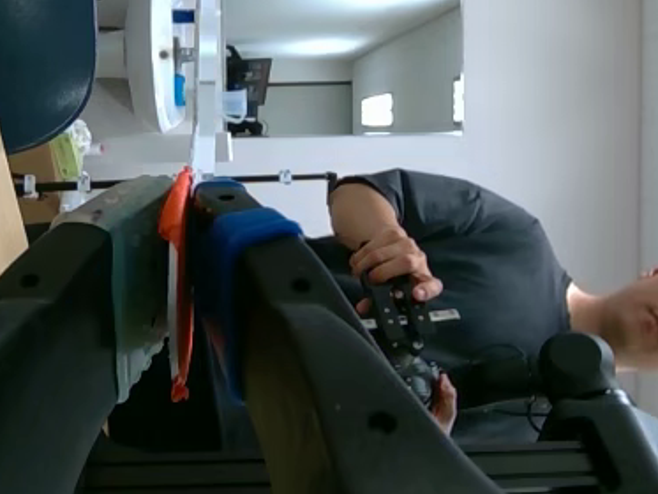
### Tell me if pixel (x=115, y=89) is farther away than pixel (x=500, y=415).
yes

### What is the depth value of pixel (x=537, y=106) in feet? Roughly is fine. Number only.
9

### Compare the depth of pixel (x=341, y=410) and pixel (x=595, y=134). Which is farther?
pixel (x=595, y=134)

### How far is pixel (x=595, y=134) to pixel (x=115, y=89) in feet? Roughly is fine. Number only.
6

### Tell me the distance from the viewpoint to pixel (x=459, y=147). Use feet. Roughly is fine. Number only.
9

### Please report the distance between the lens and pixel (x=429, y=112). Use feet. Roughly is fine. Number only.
10

